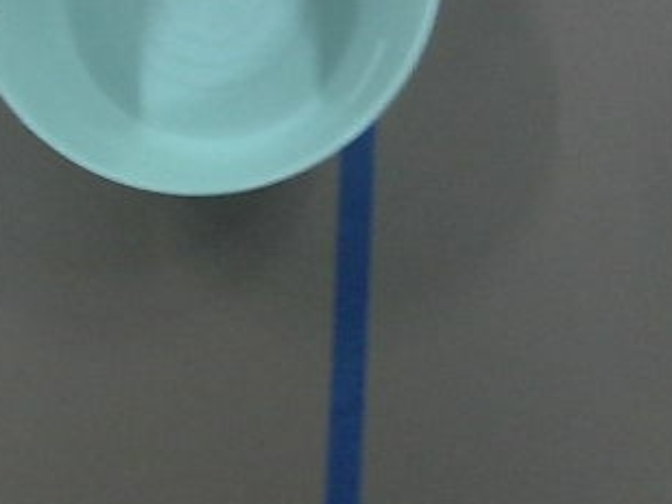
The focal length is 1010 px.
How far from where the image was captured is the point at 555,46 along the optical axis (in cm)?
26.8

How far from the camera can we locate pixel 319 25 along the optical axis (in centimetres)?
26.1

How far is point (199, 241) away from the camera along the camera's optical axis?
0.267 metres

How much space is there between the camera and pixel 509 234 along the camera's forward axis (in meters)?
0.272

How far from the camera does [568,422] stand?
10.94 inches

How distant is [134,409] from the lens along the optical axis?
0.269 metres

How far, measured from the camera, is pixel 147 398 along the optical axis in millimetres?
269

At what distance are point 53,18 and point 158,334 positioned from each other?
0.087 meters

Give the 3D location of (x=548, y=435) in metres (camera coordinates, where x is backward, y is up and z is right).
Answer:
(-0.278, -0.048, 0.056)

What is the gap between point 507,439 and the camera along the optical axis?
0.909 feet

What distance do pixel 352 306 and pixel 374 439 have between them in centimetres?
3.6

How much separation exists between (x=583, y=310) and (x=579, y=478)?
0.045 metres

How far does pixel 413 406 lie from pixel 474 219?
0.171 ft

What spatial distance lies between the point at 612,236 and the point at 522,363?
41 millimetres

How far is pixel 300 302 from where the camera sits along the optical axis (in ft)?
0.884

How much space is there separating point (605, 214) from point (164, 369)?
123mm

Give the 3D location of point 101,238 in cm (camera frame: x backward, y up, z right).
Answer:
(-26.5, 0.3, -6.2)

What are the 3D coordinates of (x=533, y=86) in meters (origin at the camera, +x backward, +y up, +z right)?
(-0.268, 0.044, 0.052)
